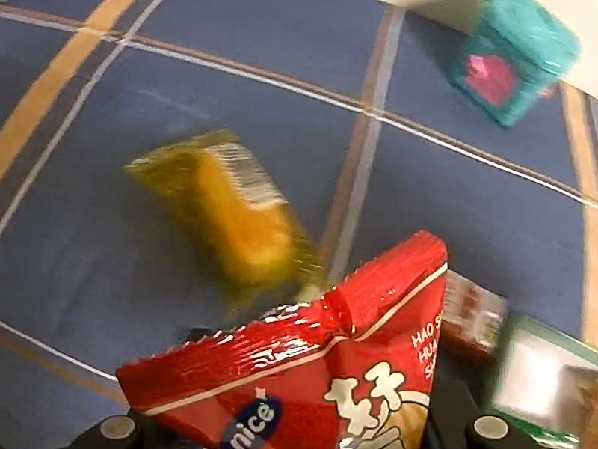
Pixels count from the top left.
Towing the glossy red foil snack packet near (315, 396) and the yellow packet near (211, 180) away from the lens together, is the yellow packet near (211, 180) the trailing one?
no
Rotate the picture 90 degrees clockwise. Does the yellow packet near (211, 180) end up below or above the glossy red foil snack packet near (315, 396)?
above
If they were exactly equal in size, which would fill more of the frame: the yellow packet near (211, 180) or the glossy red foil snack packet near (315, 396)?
the glossy red foil snack packet
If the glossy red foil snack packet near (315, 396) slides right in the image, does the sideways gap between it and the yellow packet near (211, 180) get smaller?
no
